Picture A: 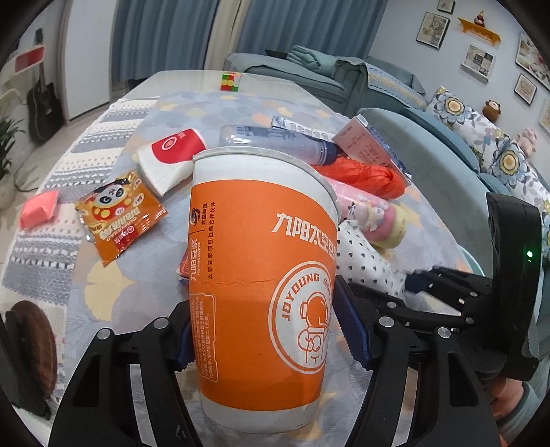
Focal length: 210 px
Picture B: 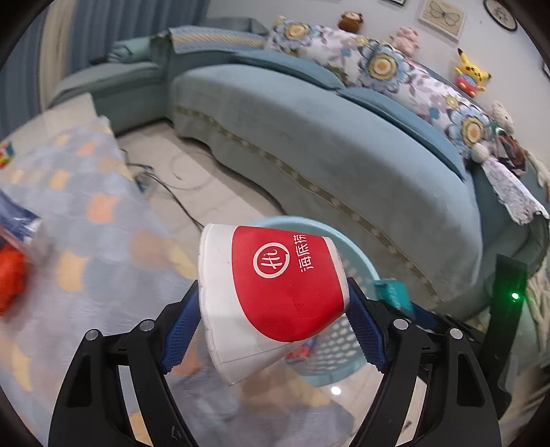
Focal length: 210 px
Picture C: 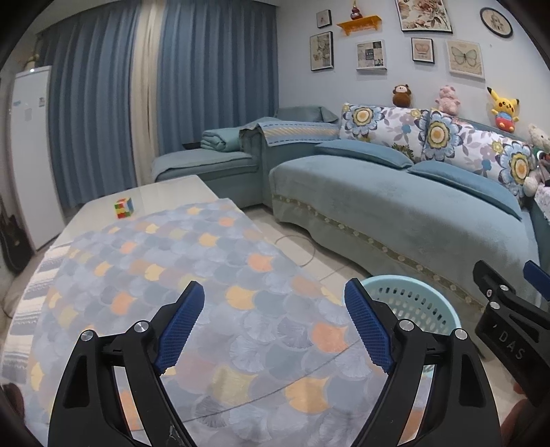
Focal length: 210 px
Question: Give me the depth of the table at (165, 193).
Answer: 32.6 inches

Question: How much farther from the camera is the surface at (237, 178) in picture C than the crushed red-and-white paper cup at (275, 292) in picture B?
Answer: 51.7 inches

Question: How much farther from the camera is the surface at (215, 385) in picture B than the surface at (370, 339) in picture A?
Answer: 2.2 inches

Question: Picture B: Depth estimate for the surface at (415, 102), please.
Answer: 28.1 inches

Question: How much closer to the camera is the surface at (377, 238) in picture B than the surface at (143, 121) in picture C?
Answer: 41.0 inches

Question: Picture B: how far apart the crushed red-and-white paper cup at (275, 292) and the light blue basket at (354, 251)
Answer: 11.5 inches

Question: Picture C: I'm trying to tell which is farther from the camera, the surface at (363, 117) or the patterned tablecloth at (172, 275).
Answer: The surface at (363, 117)

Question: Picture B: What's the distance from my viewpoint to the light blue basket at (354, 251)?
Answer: 14.1 inches

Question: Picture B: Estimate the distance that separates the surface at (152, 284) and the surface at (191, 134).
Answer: 40.4 inches

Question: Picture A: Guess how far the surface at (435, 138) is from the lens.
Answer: 34.8 inches

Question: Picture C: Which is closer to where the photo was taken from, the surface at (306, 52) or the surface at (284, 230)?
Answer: The surface at (284, 230)

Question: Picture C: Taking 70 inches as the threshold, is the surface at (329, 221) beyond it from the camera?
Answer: No

